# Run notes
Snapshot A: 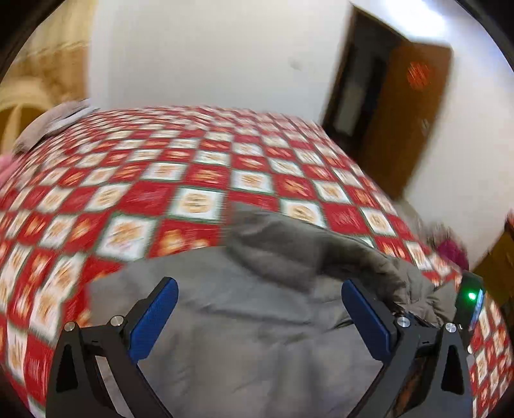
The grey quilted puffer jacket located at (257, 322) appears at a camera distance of 0.6 ft.
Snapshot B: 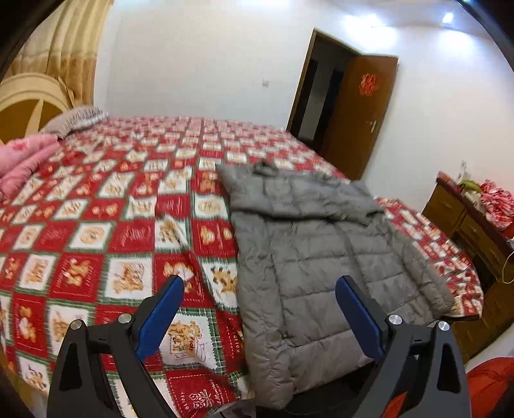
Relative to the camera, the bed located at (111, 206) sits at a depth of 1.0 ft.
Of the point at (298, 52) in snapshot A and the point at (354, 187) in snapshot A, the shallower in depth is the point at (354, 187) in snapshot A.
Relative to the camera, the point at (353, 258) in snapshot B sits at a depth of 1.1 ft.
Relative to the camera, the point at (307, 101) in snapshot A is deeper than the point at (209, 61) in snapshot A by 1.2 ft.
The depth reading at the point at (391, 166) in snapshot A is 5.6 ft.
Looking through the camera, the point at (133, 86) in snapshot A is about 4.3 ft away.
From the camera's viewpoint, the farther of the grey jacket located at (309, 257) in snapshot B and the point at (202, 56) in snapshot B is the point at (202, 56) in snapshot B.
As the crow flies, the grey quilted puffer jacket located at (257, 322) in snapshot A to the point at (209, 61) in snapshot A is 6.4 ft.
